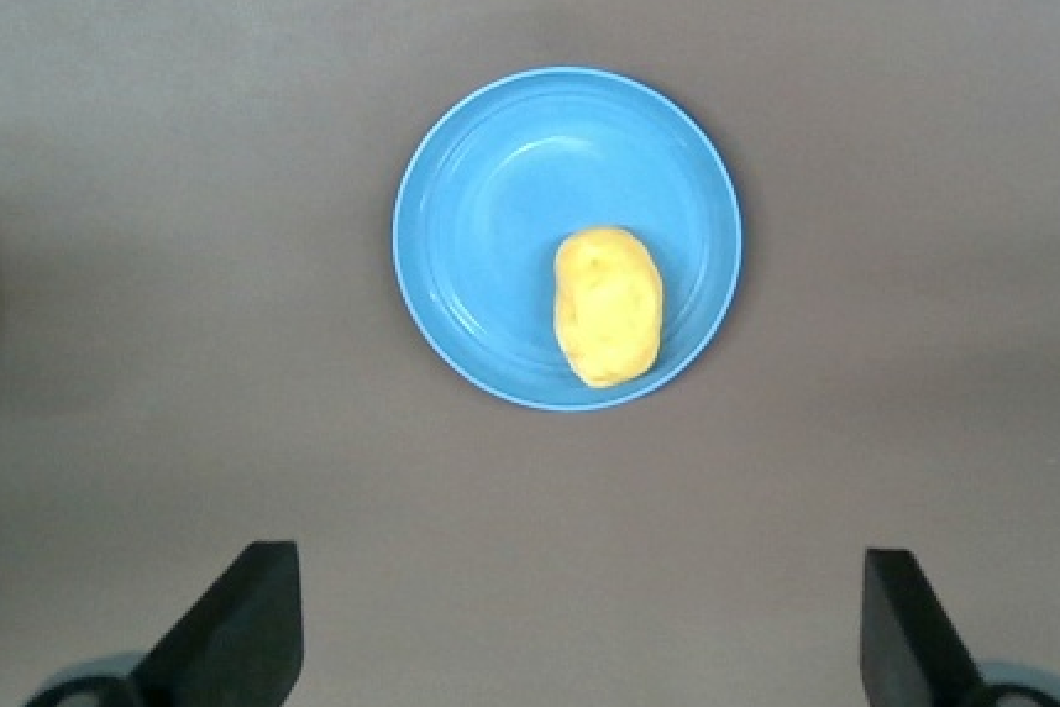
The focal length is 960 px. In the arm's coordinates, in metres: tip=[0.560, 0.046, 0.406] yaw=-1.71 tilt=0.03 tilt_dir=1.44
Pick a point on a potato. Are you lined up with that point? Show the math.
Potato: pixel (606, 275)
Spot straight below the gripper: (645, 245)
Gap right in the image ≈ -0.021 m
Gap up in the image ≈ -0.013 m
Image right, in the arm's axes = (cos(yaw), sin(yaw)) = (cos(-1.71), sin(-1.71)) = (-0.139, -0.990)
Image up, in the arm's axes = (-sin(yaw), cos(yaw)) = (0.990, -0.139)
Move = gap right × image right + gap up × image up = -0.021 × (-0.139, -0.990) + (-0.013) × (0.990, -0.139) = (-0.010, 0.023) m
Goal = tip + move = (0.560, 0.046) + (-0.010, 0.023) = (0.550, 0.069) m
Distance to move = √((-0.010)² + 0.023²) = 0.025 m
Lined up (within 0.02 m)? 0.025 ≥ 0.02, so no
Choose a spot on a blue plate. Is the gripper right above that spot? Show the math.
Blue plate: pixel (544, 154)
Spot straight below the gripper: (645, 245)
Gap right in the image ≈ -0.058 m
Gap up in the image ≈ 0.052 m
Image right, in the arm's axes = (cos(yaw), sin(yaw)) = (cos(-1.71), sin(-1.71)) = (-0.139, -0.990)
Image up, in the arm's axes = (-sin(yaw), cos(yaw)) = (0.990, -0.139)
Move = gap right × image right + gap up × image up = -0.058 × (-0.139, -0.990) + 0.052 × (0.990, -0.139) = (0.060, 0.050) m
Goal = tip + move = (0.560, 0.046) + (0.060, 0.050) = (0.620, 0.096) m
Distance to move = √(0.060² + 0.050²) = 0.078 m
Lined up (within 0.02 m)? 0.078 ≥ 0.02, so no
